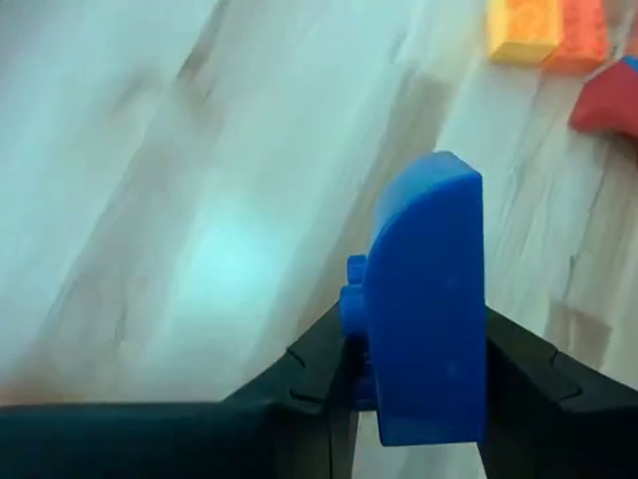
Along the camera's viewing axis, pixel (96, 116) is 21 centimeters out.
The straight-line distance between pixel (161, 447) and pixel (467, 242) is 5 centimeters.
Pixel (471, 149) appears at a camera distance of 22 centimeters.
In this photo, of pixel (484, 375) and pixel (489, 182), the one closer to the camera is pixel (484, 375).
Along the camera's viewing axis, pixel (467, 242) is 7 centimeters out.
